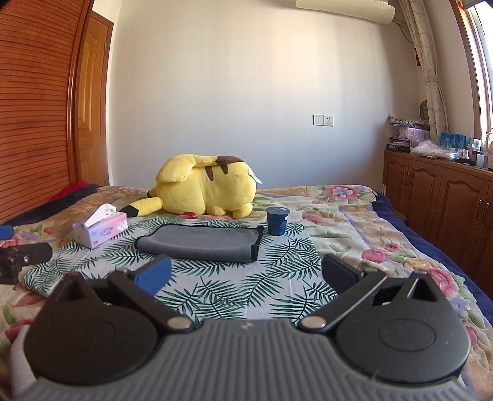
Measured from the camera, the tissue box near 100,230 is 20.2 inches away.
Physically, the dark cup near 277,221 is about 3.2 inches in length.
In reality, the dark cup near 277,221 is 2.1 inches wide.
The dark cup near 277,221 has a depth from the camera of 23.9 inches.
